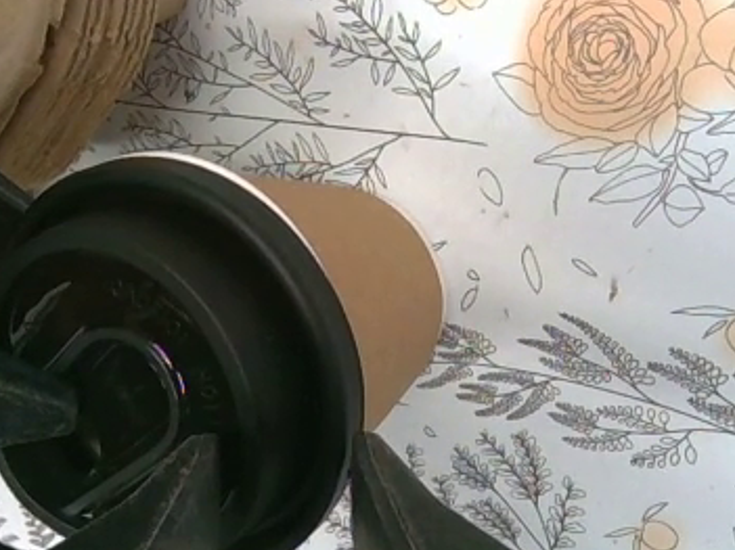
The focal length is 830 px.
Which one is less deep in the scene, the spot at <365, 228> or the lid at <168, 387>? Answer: The lid at <168, 387>
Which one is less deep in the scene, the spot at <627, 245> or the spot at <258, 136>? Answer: The spot at <627, 245>
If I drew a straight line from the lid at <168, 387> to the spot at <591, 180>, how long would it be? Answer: 12.5 cm
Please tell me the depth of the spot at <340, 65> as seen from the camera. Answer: 24.0 cm
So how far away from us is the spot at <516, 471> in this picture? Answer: 23.9 cm
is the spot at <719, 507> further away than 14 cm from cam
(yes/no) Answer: Yes
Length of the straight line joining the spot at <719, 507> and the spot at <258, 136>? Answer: 16.6 cm
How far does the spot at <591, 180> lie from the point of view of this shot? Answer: 21.7 cm
